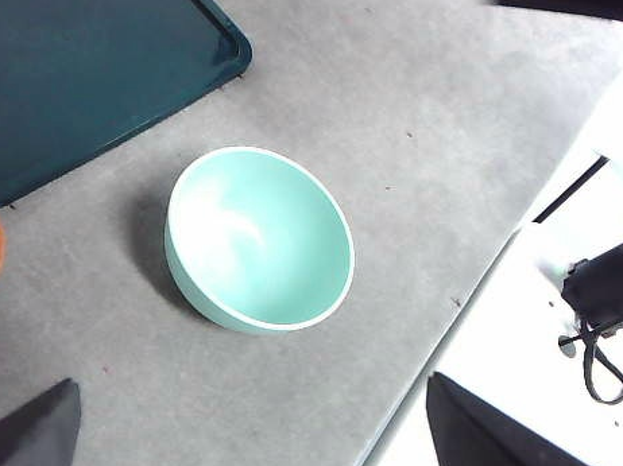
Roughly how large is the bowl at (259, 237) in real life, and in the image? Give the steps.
Real size ≈ 12.1 cm
Edge pixels: (163, 239), (352, 239)
Size in pixels = 352 - 163 = 189 px
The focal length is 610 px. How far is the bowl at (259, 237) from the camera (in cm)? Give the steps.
Distance = focal length × real size / size in pixels = 610 × 12.1 / 189 = 39.1 cm
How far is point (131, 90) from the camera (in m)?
0.432
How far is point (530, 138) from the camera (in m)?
0.631
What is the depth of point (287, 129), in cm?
48.8
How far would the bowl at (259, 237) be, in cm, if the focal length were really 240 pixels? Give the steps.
Distance = focal length × real size / size in pixels = 240 × 12.1 / 189 = 15.4 cm
